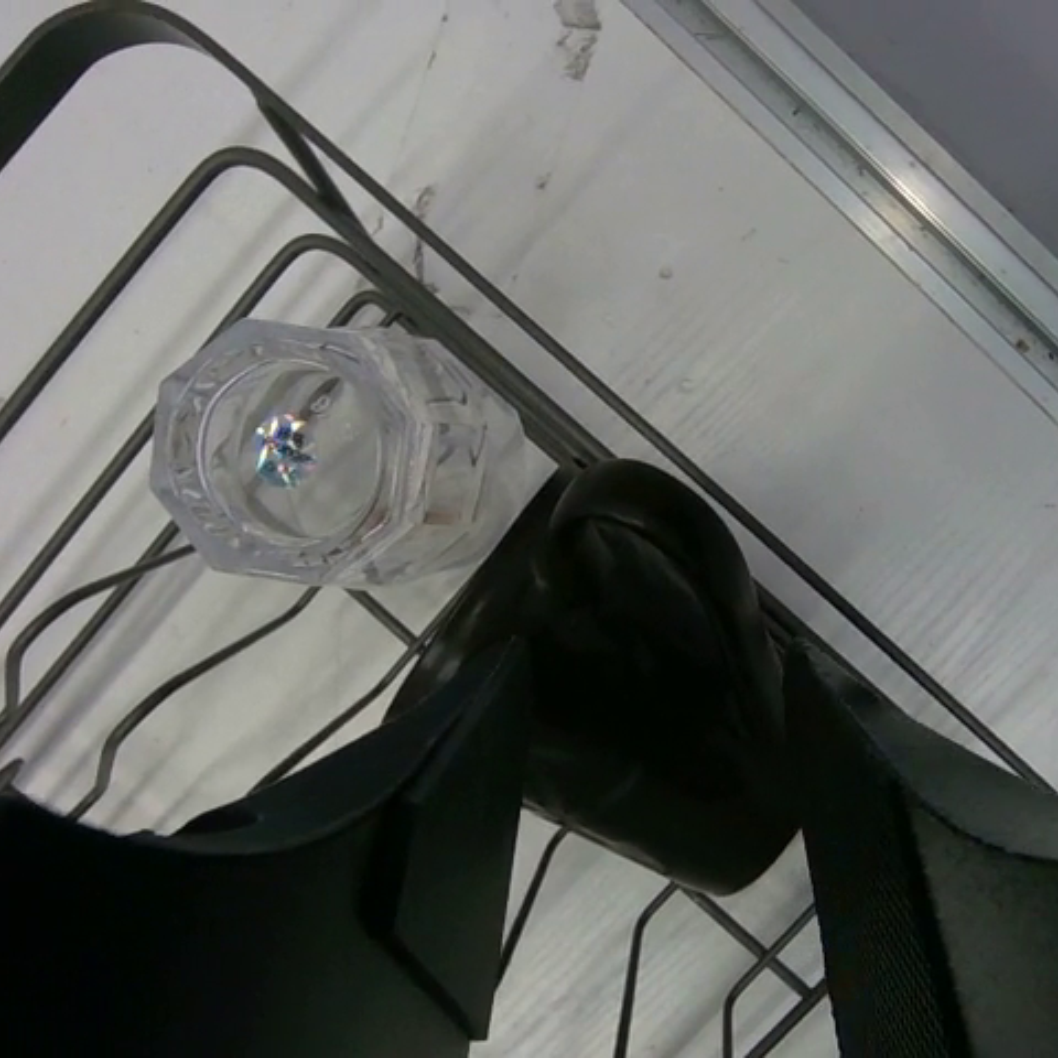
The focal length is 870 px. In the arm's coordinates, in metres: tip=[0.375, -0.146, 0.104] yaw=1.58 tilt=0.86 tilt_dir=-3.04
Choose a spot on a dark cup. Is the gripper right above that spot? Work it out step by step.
Dark cup: at (640, 640)
Where the gripper would land: (659, 639)
Offset right in the picture ≈ -0.003 m
Offset up in the picture ≈ 0.000 m
Picture right, in the arm's axes = (cos(yaw), sin(yaw)) = (cos(1.58), sin(1.58)) = (-0.009, 1.000)
Picture up, in the arm's axes = (-sin(yaw), cos(yaw)) = (-1.000, -0.009)
Move = offset right × picture right + offset up × picture up = -0.003 × (-0.009, 1.000) + 0.000 × (-1.000, -0.009) = (0.000, -0.003) m
New position = tip + move = (0.375, -0.146) + (0.000, -0.003) = (0.375, -0.149) m
Length of the move = √(0.000² + (-0.003)²) = 0.003 m
Lined up (within 0.02 m)? 0.003 < 0.02, so yes
